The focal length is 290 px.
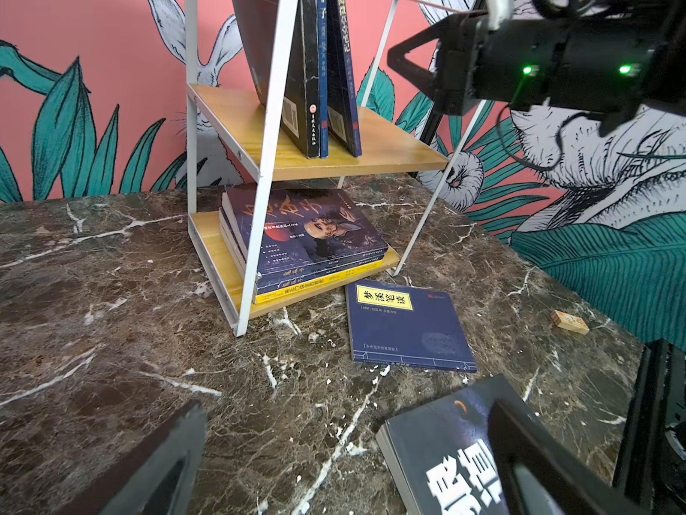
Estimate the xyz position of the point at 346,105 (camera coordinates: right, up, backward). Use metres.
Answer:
(0.003, 0.136, -0.271)

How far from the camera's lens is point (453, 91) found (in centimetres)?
24.1

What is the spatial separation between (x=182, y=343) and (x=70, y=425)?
10.4cm

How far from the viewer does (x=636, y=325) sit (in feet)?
2.149

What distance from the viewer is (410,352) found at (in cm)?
40.5

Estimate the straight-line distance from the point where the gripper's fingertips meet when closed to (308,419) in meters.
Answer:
0.245

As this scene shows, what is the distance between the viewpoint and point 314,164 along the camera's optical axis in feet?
0.884

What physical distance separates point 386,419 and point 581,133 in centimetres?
73.1

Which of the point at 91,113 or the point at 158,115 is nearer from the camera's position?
the point at 91,113

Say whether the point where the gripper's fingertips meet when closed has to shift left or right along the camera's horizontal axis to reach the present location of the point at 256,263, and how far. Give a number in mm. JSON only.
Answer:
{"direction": "left", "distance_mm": 86}

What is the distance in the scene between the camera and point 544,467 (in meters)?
0.071

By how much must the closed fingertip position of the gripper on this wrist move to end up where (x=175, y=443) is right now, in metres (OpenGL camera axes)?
(-0.045, 0.001, 0.016)

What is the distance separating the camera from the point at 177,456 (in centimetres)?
8.1

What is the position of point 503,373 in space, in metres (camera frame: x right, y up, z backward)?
(0.240, -0.161, -0.435)

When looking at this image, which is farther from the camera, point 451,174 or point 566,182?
point 451,174

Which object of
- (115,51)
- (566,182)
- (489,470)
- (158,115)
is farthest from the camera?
(566,182)

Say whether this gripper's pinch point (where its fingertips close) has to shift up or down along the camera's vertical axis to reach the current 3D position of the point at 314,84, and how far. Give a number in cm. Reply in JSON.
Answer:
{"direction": "up", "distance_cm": 17.9}

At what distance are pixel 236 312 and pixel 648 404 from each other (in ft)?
2.135

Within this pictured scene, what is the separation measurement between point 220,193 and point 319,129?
0.377 m

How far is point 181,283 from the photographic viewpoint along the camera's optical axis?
0.389 metres

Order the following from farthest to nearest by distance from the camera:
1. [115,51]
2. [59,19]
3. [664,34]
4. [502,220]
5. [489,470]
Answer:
[502,220] → [115,51] → [59,19] → [489,470] → [664,34]

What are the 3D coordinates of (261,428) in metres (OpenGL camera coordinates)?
(-0.081, -0.157, -0.291)

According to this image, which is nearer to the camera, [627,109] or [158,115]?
[627,109]

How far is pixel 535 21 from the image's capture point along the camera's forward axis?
0.216 metres

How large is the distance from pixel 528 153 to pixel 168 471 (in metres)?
0.895

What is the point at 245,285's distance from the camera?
0.303 m

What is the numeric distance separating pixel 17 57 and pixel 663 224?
1.086 meters
